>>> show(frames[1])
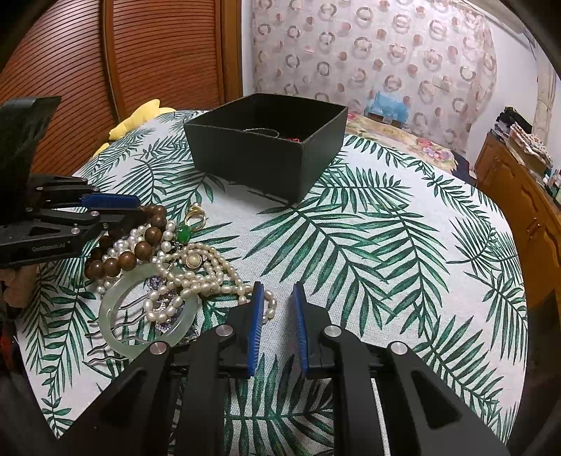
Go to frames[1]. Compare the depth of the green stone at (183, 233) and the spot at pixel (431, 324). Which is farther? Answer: green stone at (183, 233)
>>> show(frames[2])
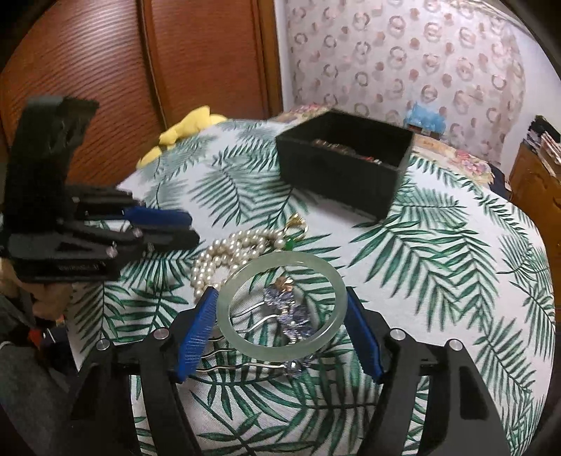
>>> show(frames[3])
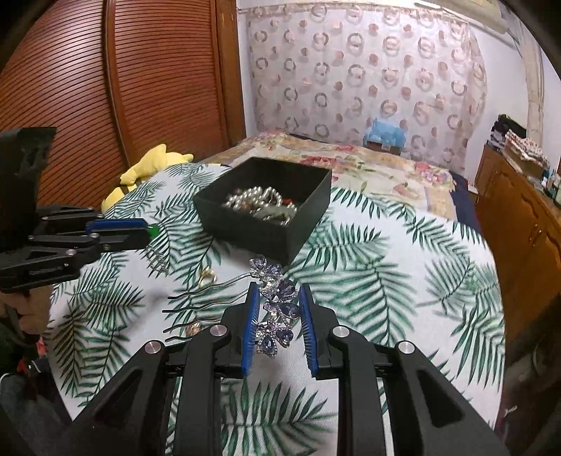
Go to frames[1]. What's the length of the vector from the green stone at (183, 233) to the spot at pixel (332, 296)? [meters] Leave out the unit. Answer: 0.116
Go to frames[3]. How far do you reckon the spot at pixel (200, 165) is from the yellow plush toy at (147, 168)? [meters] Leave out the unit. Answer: 0.348
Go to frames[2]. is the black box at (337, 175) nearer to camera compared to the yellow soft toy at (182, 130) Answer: Yes
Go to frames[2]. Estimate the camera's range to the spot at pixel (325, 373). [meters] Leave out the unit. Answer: 0.111
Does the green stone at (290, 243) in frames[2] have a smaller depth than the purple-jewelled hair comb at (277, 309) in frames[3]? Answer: No
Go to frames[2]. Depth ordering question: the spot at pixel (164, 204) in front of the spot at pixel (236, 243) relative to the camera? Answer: No
